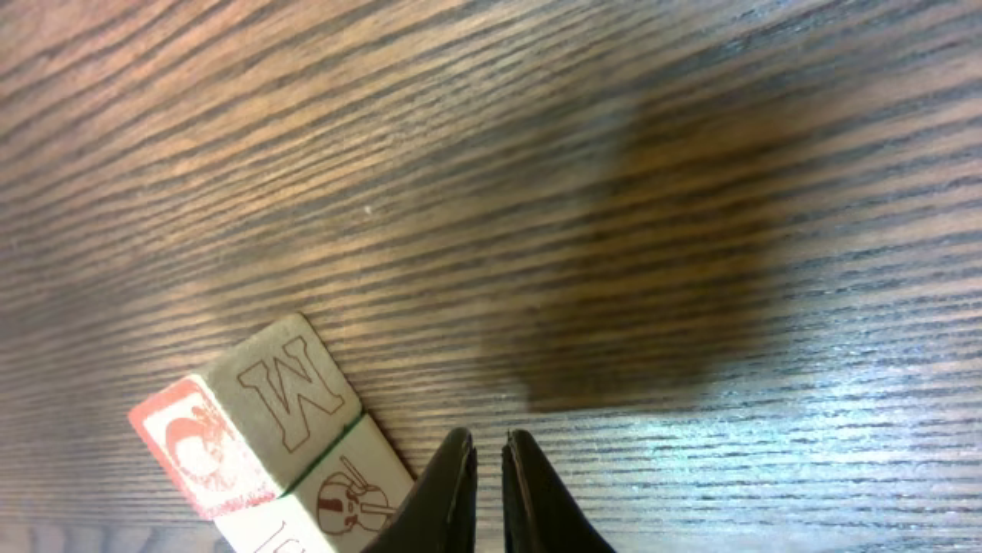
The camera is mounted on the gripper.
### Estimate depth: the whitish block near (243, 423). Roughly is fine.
about 10 centimeters

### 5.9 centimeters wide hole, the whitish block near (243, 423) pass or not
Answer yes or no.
yes

